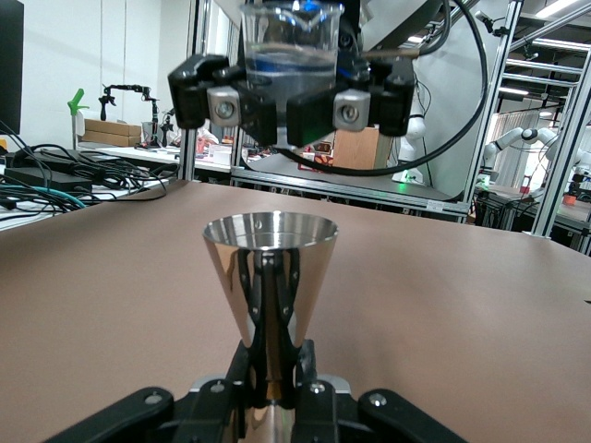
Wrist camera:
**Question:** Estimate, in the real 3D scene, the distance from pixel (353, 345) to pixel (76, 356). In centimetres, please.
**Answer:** around 24.6 centimetres

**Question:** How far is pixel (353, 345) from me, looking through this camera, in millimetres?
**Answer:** around 361 millimetres

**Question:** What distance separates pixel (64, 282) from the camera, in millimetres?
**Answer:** around 399 millimetres

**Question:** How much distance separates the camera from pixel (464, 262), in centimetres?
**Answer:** around 72.8 centimetres

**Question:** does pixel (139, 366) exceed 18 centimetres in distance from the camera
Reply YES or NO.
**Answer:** YES

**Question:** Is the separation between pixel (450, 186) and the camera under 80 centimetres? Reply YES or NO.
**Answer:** NO

